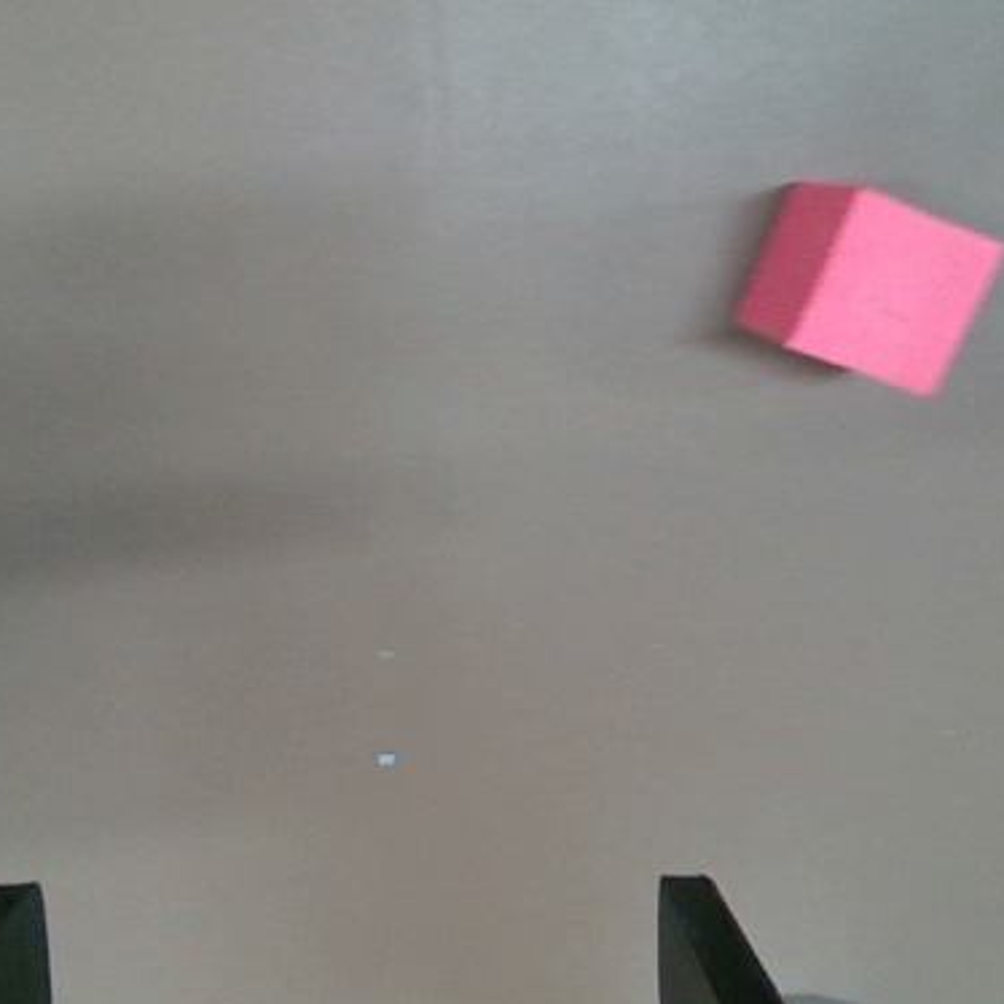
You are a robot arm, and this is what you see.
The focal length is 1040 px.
the red block camera distance: 371 millimetres
length estimate for the red block: 85 millimetres
the red block aperture needed: 60 millimetres
